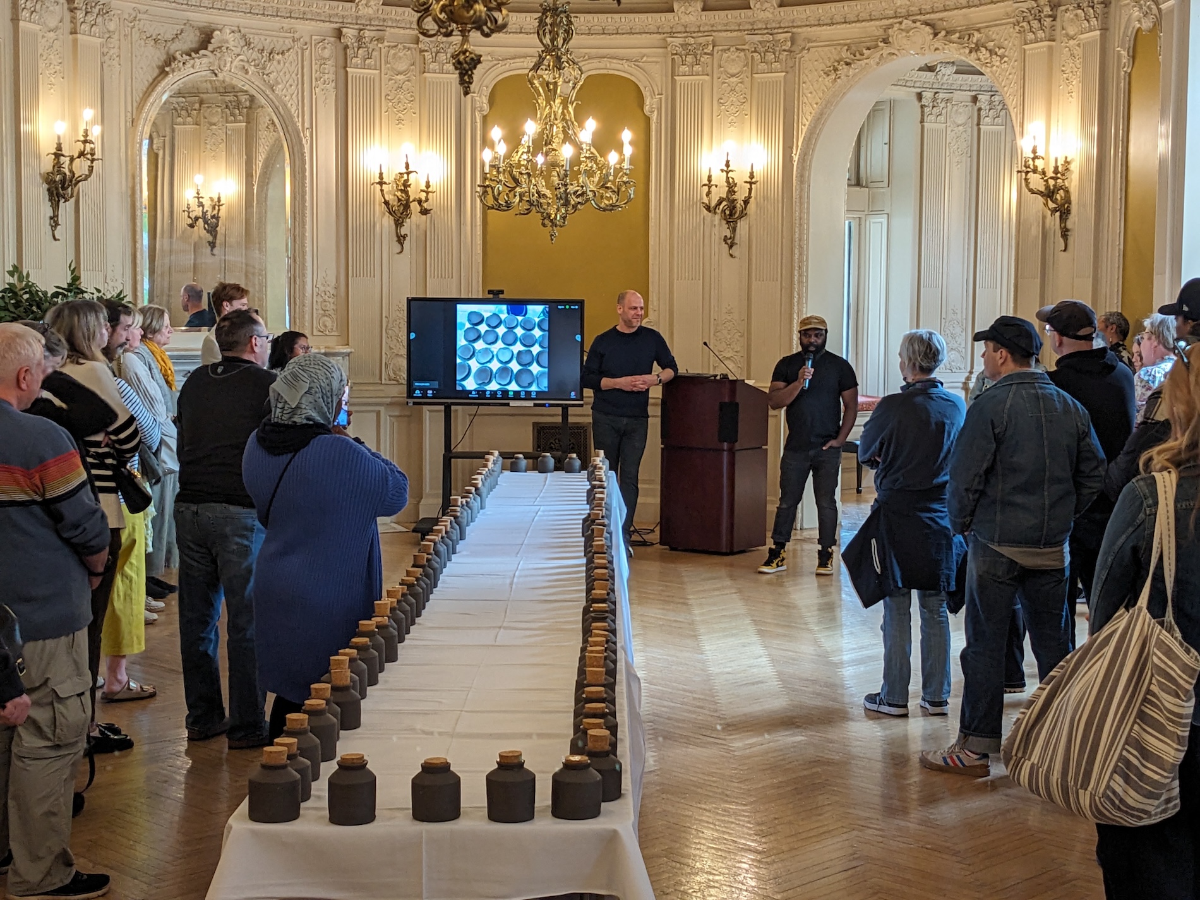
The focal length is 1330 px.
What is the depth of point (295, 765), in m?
2.232
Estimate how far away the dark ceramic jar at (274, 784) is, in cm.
215.4
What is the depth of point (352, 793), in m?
2.137
